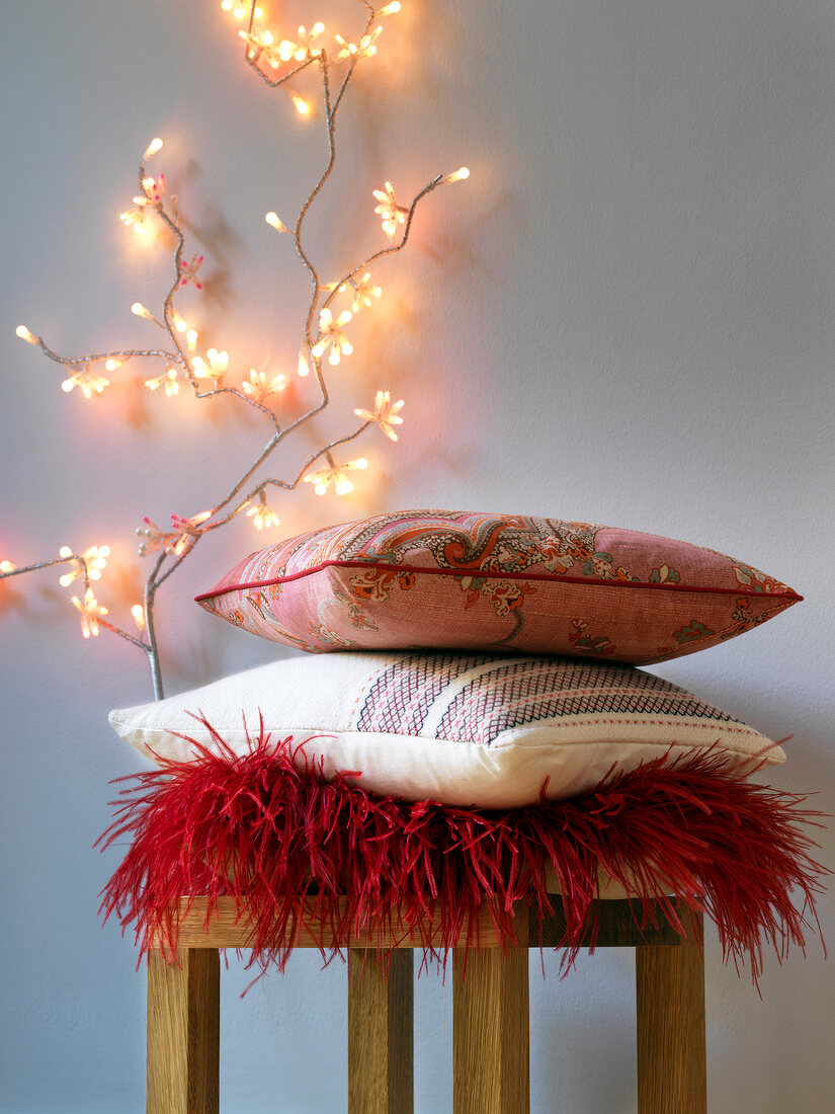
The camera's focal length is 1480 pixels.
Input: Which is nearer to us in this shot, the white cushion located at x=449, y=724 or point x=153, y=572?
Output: the white cushion located at x=449, y=724
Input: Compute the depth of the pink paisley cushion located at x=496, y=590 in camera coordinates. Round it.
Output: 1.3 metres
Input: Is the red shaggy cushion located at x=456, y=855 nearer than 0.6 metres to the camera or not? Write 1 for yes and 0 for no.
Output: 0
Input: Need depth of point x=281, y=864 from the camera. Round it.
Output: 1.2 metres
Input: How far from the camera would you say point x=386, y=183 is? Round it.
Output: 1.8 metres
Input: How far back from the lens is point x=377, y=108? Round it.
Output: 1.9 metres
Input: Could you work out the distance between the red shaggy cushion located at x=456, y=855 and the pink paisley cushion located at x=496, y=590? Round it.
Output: 0.2 metres
